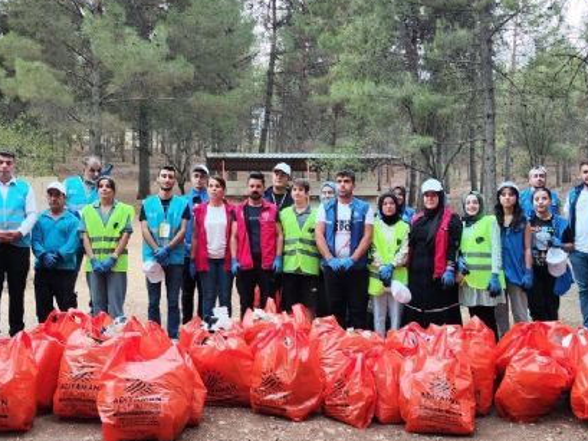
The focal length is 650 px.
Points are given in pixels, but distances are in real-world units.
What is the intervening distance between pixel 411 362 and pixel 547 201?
2.62 m

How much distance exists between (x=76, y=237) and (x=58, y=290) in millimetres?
499

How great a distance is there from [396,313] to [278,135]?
2766 centimetres

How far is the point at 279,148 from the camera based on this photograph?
32.8 metres

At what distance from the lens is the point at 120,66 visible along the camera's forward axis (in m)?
17.7

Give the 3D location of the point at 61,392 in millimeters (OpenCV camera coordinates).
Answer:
(-1309, 971, 3668)

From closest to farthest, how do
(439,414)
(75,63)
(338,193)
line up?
(439,414) → (338,193) → (75,63)

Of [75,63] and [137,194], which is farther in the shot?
[137,194]

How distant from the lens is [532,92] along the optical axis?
15.8 m

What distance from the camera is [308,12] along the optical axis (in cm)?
2627

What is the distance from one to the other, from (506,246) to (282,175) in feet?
6.91

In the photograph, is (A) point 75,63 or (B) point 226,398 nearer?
(B) point 226,398

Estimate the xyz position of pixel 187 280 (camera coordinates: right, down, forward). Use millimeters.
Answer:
(-979, 559, 6021)

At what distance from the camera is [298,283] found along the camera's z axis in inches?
228

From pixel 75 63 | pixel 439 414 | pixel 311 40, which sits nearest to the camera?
pixel 439 414

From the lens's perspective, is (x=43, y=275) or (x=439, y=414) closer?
(x=439, y=414)

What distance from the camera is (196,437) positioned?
11.5ft

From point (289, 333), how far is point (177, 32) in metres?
17.5

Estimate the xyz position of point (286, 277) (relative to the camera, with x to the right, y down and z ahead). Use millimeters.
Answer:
(-63, 513, 5789)

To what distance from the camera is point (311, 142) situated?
30660 mm

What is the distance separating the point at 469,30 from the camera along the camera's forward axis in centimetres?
1468

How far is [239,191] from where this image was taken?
21.1 metres

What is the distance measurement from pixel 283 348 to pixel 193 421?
2.15 ft
